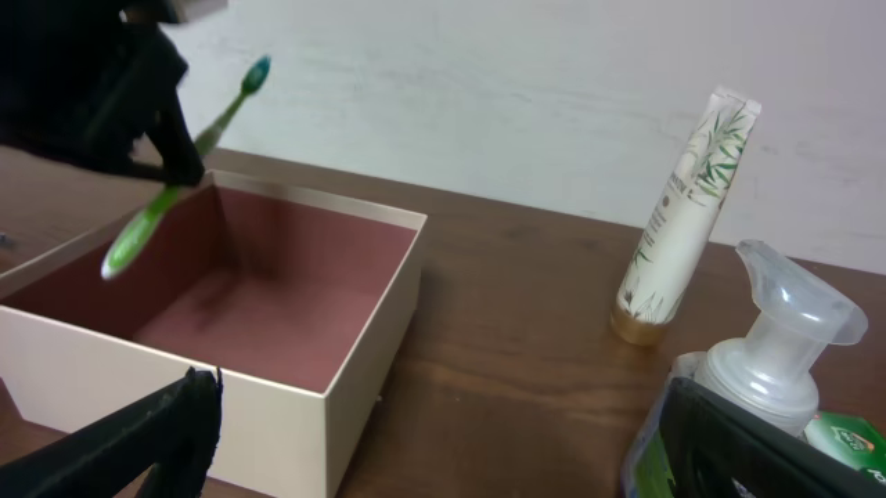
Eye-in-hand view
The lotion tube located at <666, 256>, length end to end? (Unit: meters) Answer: Roughly 0.203 meters.
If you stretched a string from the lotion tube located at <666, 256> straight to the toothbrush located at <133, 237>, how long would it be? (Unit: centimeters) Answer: ~35.8 centimeters
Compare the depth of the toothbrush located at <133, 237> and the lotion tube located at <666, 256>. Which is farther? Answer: I'd go with the lotion tube.
